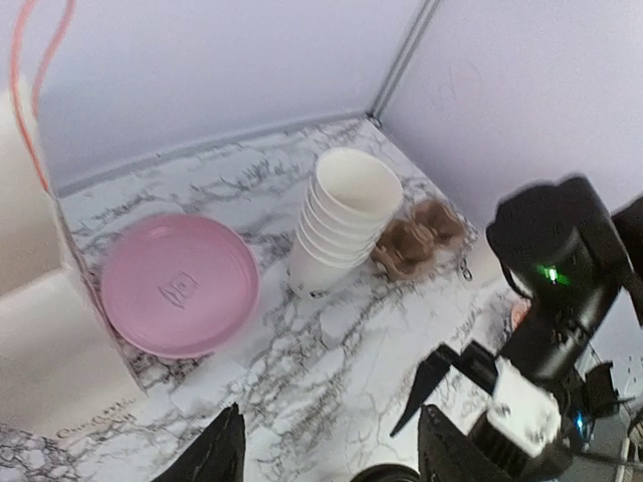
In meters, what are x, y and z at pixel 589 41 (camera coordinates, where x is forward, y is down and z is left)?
(0.403, -0.369, -0.467)

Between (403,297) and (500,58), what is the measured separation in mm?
515

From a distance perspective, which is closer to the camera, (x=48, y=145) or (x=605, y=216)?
(x=605, y=216)

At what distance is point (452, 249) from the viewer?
0.604 meters

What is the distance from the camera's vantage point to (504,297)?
1.893 feet

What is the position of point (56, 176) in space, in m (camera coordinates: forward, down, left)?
(0.408, -0.112, 0.426)

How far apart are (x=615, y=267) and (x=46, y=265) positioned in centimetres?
54.7

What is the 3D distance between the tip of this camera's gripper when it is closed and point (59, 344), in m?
0.147

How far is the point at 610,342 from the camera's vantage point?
0.551m

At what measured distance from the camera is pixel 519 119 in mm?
574

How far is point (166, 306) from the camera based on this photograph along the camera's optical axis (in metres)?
0.375

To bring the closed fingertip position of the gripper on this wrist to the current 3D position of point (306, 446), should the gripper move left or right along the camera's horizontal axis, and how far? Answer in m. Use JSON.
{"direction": "left", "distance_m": 0.025}

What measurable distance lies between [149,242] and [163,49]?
27.4 cm

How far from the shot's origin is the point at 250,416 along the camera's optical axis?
0.341 metres

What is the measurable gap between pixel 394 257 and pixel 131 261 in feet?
1.280

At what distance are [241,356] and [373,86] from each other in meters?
0.670

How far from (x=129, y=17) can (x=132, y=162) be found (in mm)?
244

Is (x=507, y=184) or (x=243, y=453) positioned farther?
(x=507, y=184)

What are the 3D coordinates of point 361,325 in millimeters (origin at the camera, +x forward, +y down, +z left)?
(453, 106, -45)

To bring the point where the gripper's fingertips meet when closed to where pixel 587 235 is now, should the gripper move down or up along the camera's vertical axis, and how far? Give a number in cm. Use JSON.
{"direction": "up", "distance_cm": 5.9}

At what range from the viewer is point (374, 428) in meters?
0.374

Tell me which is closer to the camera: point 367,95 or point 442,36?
point 442,36

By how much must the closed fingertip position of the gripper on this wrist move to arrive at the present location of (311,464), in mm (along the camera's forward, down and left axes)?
(235, 190, 19)

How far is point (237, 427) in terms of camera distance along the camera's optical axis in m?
0.089

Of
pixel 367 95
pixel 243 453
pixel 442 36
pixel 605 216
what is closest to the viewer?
pixel 243 453

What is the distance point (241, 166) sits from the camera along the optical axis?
556 mm

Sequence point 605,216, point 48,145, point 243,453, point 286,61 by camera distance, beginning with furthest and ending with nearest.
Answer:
point 286,61 > point 48,145 > point 605,216 > point 243,453
